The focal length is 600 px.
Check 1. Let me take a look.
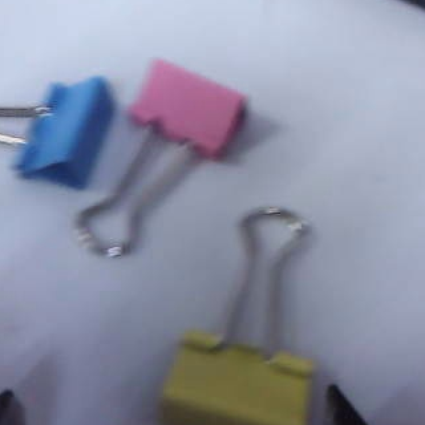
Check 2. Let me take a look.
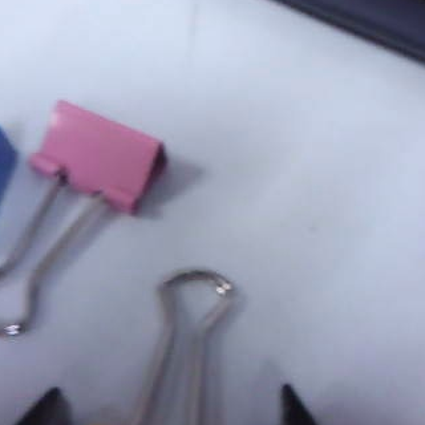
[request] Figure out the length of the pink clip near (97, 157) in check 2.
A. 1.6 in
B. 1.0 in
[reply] B
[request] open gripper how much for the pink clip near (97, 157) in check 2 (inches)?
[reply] 0.6 in
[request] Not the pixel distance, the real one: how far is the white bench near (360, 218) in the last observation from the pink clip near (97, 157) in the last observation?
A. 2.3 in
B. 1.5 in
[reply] A
